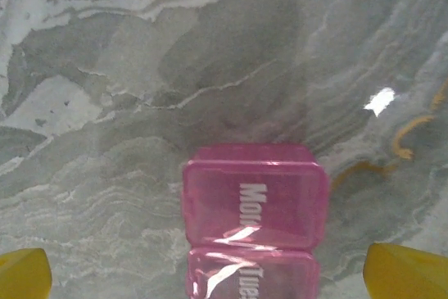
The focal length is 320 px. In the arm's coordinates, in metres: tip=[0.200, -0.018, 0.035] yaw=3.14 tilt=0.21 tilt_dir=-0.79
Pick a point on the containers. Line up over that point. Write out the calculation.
Containers: at (252, 238)
Going straight down, the gripper lands at: (209, 254)
Gap right in the picture ≈ 0.013 m
Gap up in the picture ≈ 0.007 m
Picture right, in the arm's axes = (cos(yaw), sin(yaw)) = (cos(3.14), sin(3.14)) = (-1.000, 0.002)
Picture up, in the arm's axes = (-sin(yaw), cos(yaw)) = (-0.002, -1.000)
Move = gap right * picture right + gap up * picture up = 0.013 * (-1.000, 0.002) + 0.007 * (-0.002, -1.000) = (-0.013, -0.007) m
Goal = tip + move = (0.200, -0.018) + (-0.013, -0.007) = (0.187, -0.025) m
Distance to move = sqrt((-0.013)^2 + (-0.007)^2) = 0.015 m
Lined up to begin with (within 0.02 m)? 0.015 < 0.02, so yes
